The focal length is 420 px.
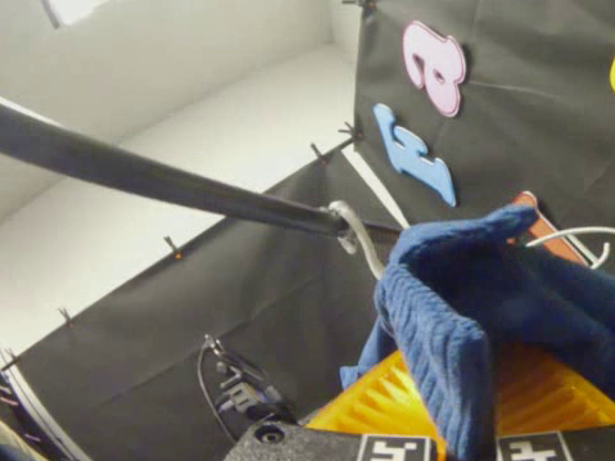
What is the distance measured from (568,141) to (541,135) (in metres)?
0.060

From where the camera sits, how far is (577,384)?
8.4cm

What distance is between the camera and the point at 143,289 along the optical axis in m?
1.530

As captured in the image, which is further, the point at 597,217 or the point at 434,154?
the point at 434,154

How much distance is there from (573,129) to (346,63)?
1.832 m

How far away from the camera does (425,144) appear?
37.07 inches

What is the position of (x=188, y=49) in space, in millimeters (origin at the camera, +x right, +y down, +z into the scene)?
(-658, -927, 1812)

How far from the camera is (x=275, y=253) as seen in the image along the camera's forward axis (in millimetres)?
1493

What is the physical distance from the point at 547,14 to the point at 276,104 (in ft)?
5.532

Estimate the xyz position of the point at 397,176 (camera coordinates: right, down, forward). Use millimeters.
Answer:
(255, -174, 1149)

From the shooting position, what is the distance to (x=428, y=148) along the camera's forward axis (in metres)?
0.935

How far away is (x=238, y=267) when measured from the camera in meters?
1.504

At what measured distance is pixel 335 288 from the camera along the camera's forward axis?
142.5 cm

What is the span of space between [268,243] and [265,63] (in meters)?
1.223

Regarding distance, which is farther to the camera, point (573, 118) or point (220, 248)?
point (220, 248)

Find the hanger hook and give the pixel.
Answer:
(358, 230)

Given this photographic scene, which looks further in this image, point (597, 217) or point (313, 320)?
point (313, 320)

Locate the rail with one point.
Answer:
(76, 153)

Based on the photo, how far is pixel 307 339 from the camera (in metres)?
1.406
